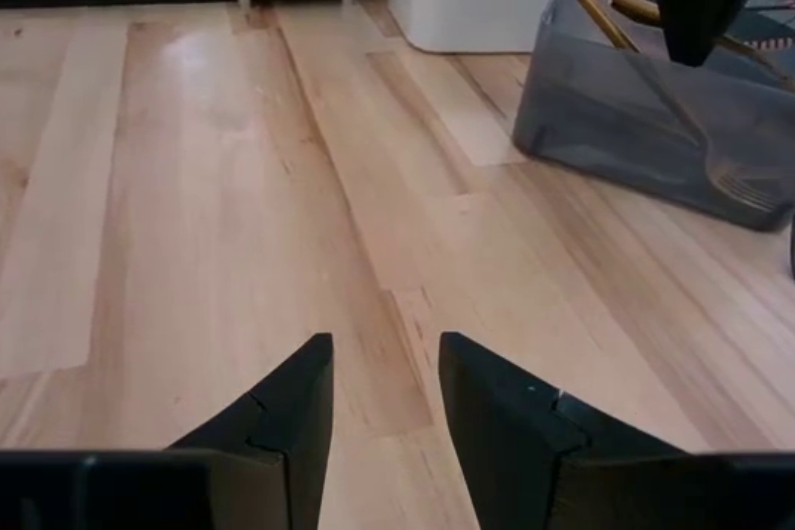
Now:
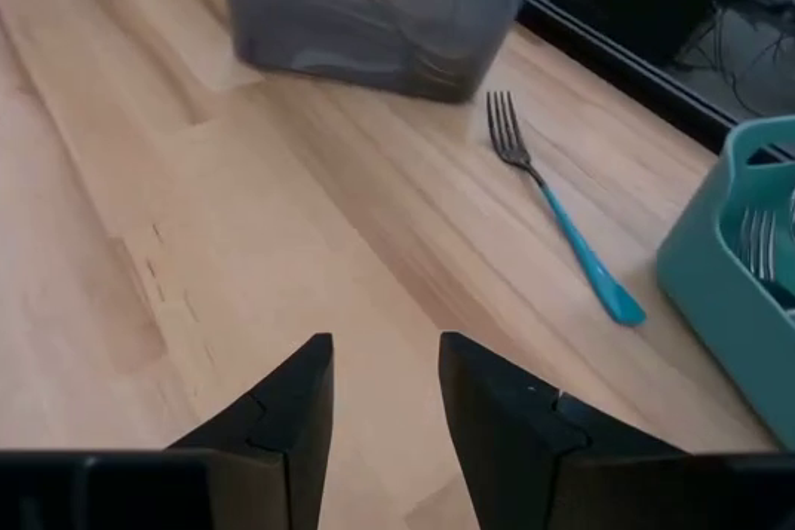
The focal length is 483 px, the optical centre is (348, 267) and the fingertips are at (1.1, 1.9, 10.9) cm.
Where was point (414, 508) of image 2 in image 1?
out of view
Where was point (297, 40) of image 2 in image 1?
[576, 136]
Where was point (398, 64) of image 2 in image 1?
[686, 177]
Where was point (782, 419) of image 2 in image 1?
out of view
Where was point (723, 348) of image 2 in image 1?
out of view
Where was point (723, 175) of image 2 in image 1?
out of view
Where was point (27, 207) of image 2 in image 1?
[310, 244]
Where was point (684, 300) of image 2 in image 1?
out of view
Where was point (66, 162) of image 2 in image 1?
[344, 210]
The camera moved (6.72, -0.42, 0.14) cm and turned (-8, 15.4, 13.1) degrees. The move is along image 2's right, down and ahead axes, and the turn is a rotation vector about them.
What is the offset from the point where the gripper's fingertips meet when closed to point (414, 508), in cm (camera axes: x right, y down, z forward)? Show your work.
Same point in image 1: out of view, so can't triangulate
Depth by eye: about 17.6 cm
Right of the camera = (x - centre x) * depth / focal length = (414 - 348) * 17.6 / 483 = 2.4 cm
Down from the camera = (y - centre y) * depth / focal length = (508 - 267) * 17.6 / 483 = 8.8 cm
Offset = (right, down, depth) - fingertips = (2.4, 8.8, 17.6) - (1.1, 1.9, 10.9) = (1.3, 6.9, 6.7) cm
If I closed now, would that point be between the fingertips? no
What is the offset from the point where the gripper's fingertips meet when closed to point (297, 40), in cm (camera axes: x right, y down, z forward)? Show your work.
Same point in image 1: (576, 136)
Lens distortion: small
With the camera's turn undone = (576, 136) rotated by (8, -15.4, -13.1) degrees = (399, 40)
Disparity in x = 399 - 297 = 102 px
Pixels from centre = 399 - 348 = 51 px
Depth = (focal length * move right - pixels from centre * move ahead) / disparity = (483 * 6.72 - 51 * 0.14) / 102 = (3245.76 - 7.14) / 102 = 3238.62 / 102 = 31.8 cm
Right of the camera = (x - centre x) * depth / focal length = (297 - 348) * 31.8 / 483 = -3.4 cm
Down from the camera = (y - centre y) * depth / focal length = (40 - 267) * 31.8 / 483 = -14.9 cm
Offset = (right, down, depth) - fingertips = (-3.4, -14.9, 31.8) - (1.1, 1.9, 10.9) = (-4.5, -16.8, 20.9) cm
If I closed now, would that point be between the fingertips? no
